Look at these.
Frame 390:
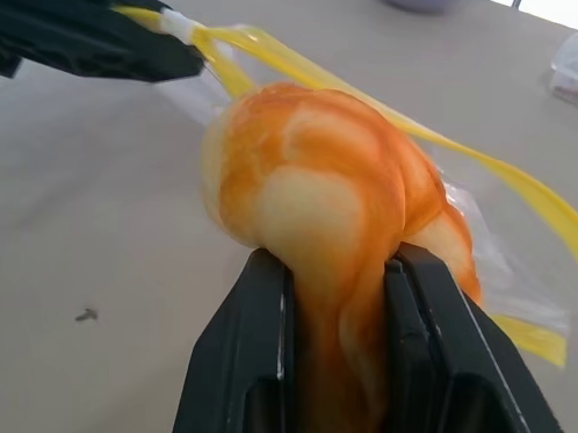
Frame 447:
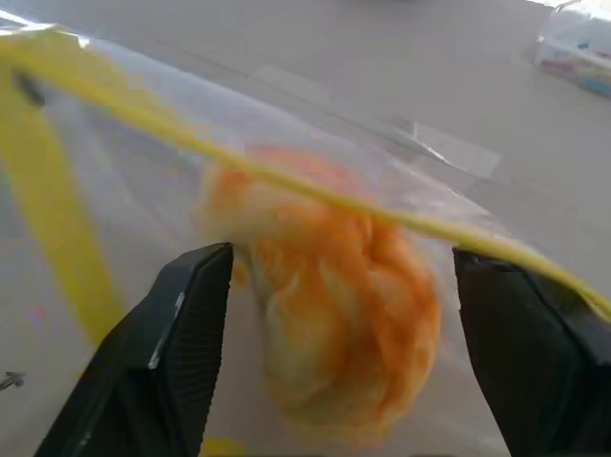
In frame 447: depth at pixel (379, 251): 0.094m
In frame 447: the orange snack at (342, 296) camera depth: 0.088m
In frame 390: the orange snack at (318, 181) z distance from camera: 0.072m
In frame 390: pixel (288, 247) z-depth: 0.072m
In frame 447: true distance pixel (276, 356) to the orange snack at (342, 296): 0.020m
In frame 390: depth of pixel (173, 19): 0.141m
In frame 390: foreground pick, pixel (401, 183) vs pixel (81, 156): Pixel (401, 183)
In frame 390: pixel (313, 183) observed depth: 0.071m
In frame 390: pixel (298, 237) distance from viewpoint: 0.070m
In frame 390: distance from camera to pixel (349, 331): 0.070m
